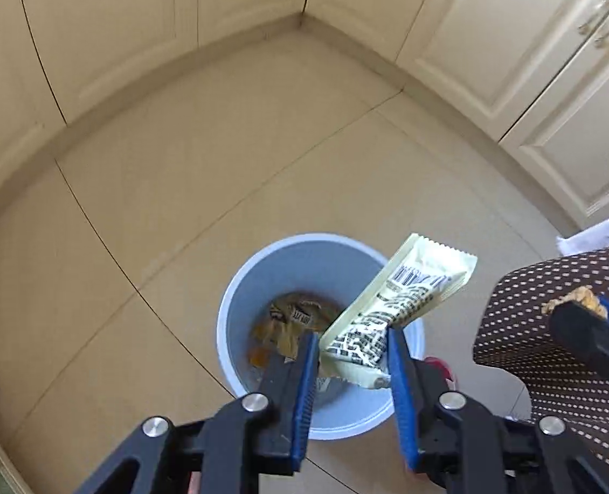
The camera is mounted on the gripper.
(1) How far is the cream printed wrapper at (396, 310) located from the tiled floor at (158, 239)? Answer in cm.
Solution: 63.6 centimeters
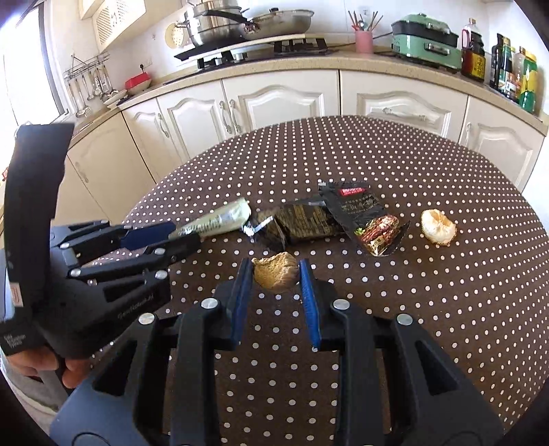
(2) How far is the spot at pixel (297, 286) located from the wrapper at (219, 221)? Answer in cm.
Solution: 8.5 centimeters
